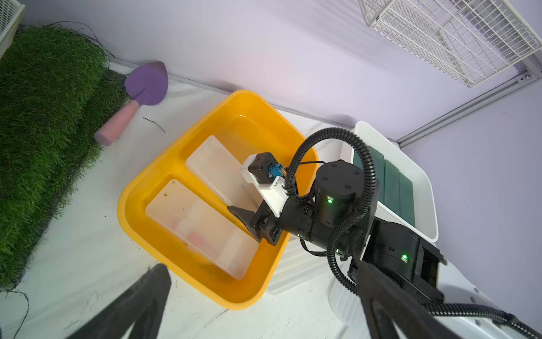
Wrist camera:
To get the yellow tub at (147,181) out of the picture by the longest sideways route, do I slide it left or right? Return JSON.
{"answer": "right"}

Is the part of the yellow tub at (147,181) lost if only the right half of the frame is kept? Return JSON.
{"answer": "yes"}

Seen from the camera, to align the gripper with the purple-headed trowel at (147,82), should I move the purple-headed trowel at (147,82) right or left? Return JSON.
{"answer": "right"}

